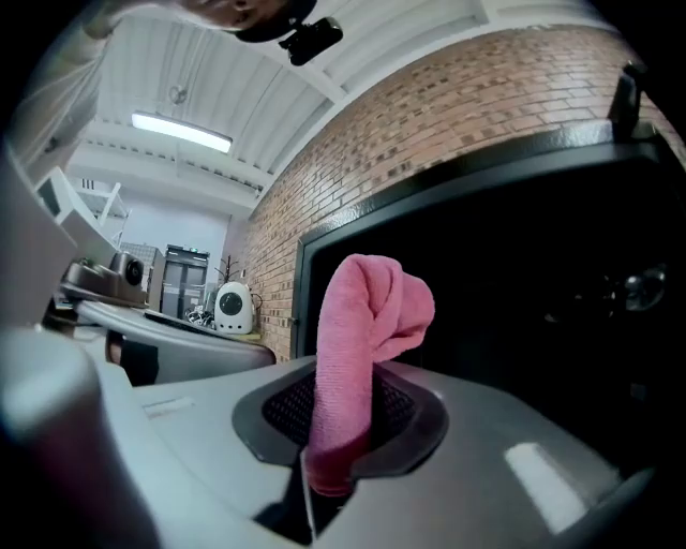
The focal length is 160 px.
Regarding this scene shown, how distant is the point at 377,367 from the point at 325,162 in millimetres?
1178

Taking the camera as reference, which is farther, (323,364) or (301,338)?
(301,338)

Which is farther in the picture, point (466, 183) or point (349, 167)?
point (349, 167)

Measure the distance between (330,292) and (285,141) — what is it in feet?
7.83

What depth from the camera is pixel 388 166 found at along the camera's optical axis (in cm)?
56.7

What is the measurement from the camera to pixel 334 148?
2.897ft

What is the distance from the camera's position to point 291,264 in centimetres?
100.2

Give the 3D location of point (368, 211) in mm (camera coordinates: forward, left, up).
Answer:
(125, -20, 52)

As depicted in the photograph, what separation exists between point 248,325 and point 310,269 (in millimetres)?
1273

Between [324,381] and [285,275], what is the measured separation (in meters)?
1.04

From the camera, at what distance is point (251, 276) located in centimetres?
170.2

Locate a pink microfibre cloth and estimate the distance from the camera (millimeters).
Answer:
(363,342), 78 millimeters

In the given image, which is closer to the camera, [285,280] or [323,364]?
[323,364]

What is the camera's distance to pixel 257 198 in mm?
2257

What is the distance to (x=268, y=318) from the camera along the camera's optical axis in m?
1.16

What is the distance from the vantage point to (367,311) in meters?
0.09

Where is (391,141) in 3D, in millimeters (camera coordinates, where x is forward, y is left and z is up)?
(571, -209, 593)

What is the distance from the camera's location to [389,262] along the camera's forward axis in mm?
100
